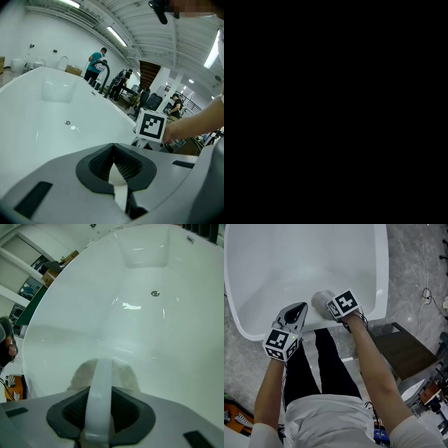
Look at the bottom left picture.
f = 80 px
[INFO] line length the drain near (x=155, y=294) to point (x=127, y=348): 19 inches
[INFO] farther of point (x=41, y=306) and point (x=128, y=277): Point (x=128, y=277)
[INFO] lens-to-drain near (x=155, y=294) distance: 23 inches
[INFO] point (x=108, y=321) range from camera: 25 inches
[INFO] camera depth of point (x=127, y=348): 19 inches
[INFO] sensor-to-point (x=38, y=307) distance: 11 inches
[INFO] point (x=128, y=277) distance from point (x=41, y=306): 33 inches
